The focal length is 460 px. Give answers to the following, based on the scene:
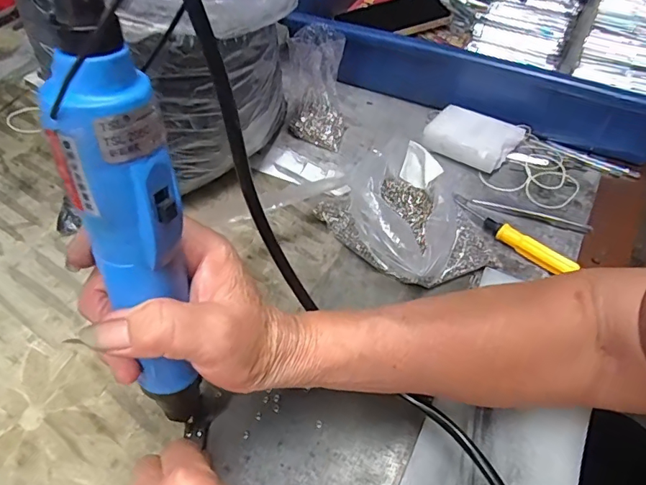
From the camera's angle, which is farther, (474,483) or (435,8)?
(435,8)

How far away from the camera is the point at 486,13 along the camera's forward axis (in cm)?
53.3

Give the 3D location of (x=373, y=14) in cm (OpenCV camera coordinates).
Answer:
(6.8, -30.5, 62.1)

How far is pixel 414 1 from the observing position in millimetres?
626

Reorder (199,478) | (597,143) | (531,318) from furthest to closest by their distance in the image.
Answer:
(597,143) > (531,318) > (199,478)

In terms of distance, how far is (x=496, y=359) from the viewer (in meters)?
0.250

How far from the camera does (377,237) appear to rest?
361mm

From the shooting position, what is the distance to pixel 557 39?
0.502 metres

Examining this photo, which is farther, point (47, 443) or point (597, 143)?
point (597, 143)

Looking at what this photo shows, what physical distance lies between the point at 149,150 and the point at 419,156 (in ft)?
1.028

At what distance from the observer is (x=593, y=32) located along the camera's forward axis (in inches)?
19.77

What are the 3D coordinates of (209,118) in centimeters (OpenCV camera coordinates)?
(-8.3, -9.1, 33.9)

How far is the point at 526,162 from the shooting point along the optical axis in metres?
0.459

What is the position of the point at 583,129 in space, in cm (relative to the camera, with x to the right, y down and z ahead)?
(25.5, -11.0, 45.5)

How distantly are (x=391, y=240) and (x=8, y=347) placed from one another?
292mm

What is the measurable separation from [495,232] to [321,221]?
15.1 centimetres

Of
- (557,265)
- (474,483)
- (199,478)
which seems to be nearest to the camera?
(199,478)

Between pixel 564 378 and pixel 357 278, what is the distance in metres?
0.166

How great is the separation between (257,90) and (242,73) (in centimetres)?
2.5

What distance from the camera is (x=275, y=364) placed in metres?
0.225

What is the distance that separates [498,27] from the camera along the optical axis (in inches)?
20.35

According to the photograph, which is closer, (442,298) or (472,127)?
(442,298)

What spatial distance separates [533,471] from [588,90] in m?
0.325
